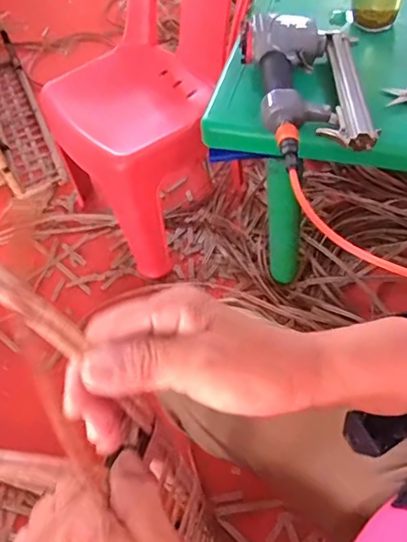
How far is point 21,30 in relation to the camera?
1.898 meters

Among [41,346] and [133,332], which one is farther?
[41,346]

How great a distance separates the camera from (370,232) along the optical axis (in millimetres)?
1157

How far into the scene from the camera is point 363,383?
11.13 inches

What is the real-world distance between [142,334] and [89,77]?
0.949m

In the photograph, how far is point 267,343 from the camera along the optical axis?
26.4 cm

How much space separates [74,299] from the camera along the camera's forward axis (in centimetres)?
113.7

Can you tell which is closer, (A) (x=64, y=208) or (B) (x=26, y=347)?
(B) (x=26, y=347)

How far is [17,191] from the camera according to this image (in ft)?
4.236

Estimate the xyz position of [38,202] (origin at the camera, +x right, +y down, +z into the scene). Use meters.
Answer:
(-0.409, -0.172, 1.309)

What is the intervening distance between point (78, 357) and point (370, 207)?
1048mm

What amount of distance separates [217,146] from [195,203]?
543 millimetres

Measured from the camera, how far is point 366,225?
1.162 meters

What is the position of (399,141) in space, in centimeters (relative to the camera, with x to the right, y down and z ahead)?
(24.9, -16.5, 63.4)

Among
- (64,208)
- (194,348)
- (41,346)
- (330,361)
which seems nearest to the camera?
(194,348)

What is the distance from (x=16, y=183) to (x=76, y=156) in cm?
37.0

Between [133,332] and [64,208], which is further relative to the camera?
[64,208]

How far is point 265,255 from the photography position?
1.119m

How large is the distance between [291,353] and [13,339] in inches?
36.03

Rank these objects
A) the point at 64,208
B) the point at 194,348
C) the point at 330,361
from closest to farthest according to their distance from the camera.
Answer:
1. the point at 194,348
2. the point at 330,361
3. the point at 64,208

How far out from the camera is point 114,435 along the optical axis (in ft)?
0.883

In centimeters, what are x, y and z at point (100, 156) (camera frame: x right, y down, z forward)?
(-18.4, -20.8, 93.3)

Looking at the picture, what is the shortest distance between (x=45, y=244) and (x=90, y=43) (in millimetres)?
899
